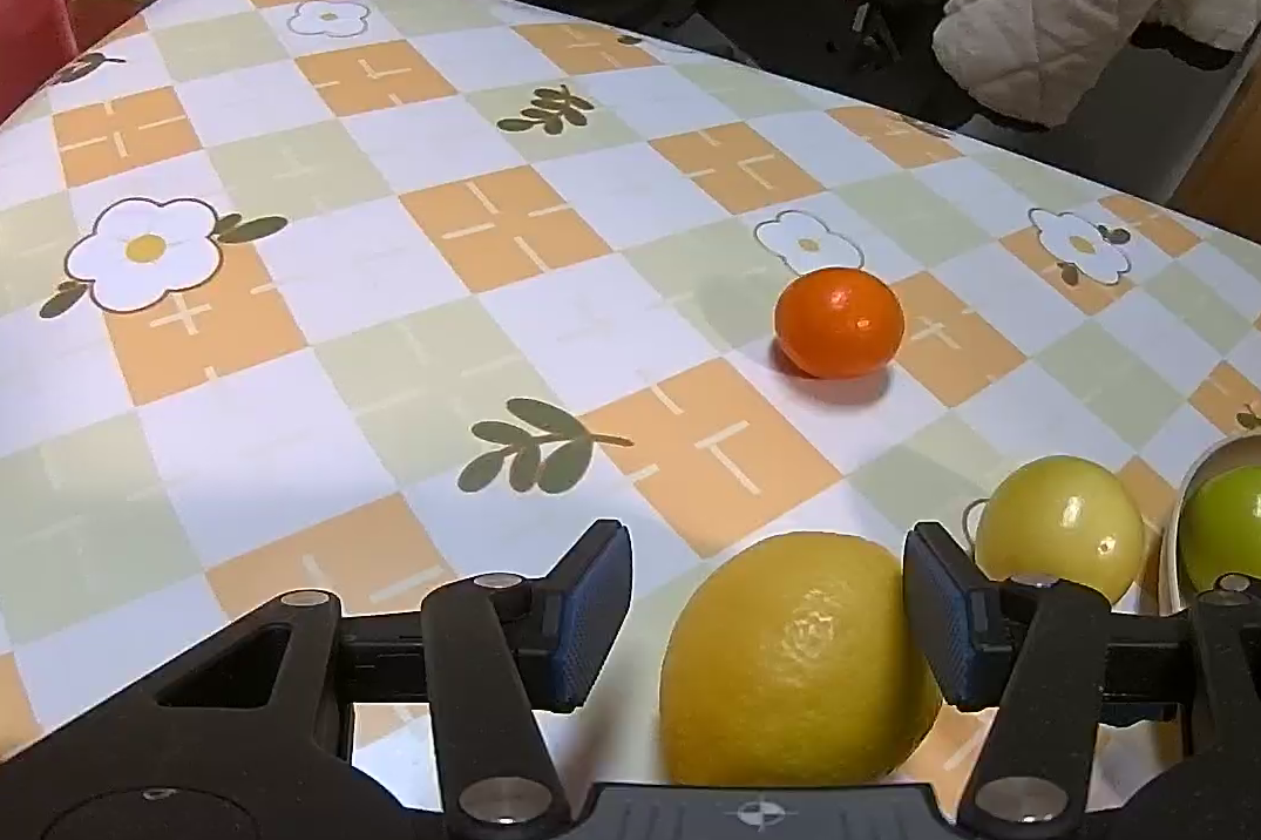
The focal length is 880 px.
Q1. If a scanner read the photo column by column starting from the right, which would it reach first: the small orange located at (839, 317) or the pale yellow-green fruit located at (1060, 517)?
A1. The pale yellow-green fruit.

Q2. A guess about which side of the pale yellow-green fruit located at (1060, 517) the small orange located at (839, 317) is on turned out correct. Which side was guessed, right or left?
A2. Left.

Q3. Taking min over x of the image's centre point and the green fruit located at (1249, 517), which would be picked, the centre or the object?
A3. The centre.

